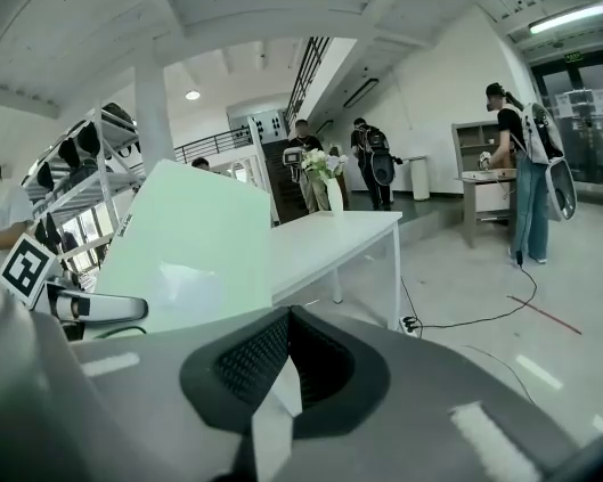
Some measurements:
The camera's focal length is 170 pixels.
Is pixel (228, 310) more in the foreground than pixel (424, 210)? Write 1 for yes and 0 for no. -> 1
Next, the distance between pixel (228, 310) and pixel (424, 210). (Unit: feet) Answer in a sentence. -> They're about 8.9 feet apart.
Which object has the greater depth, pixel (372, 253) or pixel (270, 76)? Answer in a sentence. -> Pixel (270, 76) is more distant.
